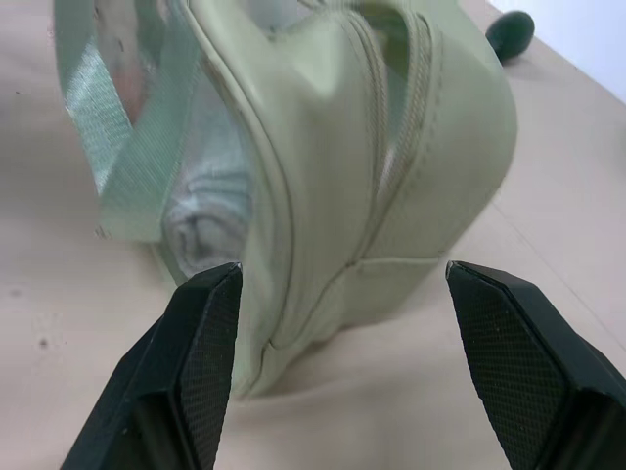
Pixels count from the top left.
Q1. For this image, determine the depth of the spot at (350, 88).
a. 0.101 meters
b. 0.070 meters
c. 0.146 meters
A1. a.

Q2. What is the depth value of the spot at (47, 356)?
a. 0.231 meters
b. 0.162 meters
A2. b.

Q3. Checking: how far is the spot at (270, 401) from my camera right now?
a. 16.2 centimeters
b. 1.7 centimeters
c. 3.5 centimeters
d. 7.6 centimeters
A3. a.

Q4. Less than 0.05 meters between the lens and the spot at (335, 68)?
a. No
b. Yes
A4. a.

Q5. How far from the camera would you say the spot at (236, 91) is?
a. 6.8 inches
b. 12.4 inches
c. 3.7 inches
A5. c.

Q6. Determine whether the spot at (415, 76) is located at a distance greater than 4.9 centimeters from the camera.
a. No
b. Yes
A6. b.

